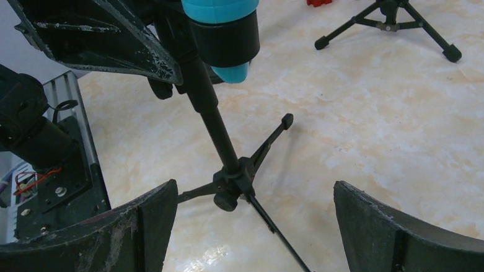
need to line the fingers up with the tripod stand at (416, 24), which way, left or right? right
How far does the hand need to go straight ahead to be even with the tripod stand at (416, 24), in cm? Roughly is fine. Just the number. 29
